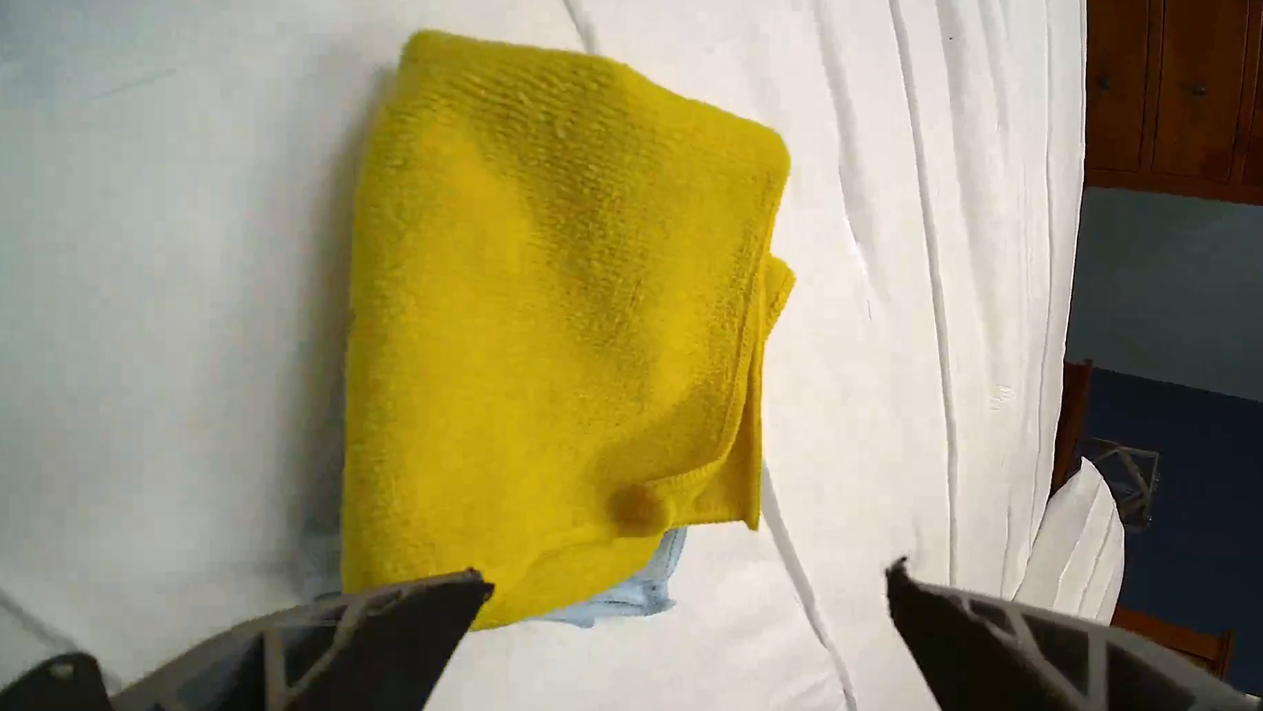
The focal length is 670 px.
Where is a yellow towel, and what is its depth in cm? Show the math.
Pixel: (567, 282)
Endpoints: (518, 619), (601, 58)
Size in pixels = sqrt((601 - 518)^2 + (619 - 58)^2) = 567 px
Actual size ≈ 14.7 cm
Distance from the camera = focal length * actual size / size in pixels = 670 * 14.7 / 567 = 17.4 cm
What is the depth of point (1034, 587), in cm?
130.6
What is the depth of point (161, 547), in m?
0.137
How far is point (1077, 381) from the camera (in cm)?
231.9
